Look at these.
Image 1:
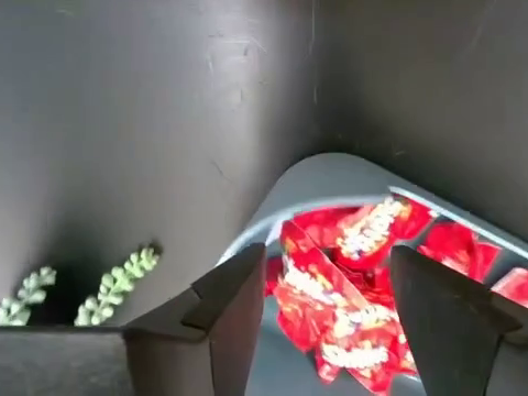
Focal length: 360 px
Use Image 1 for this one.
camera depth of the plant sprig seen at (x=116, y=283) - 30cm
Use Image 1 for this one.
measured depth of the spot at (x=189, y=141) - 24cm
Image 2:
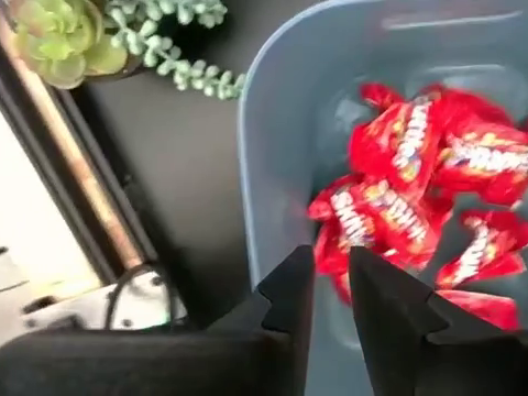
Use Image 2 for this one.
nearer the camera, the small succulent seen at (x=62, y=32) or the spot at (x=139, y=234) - the small succulent seen at (x=62, y=32)
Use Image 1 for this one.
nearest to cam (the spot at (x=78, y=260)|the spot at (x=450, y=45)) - the spot at (x=450, y=45)
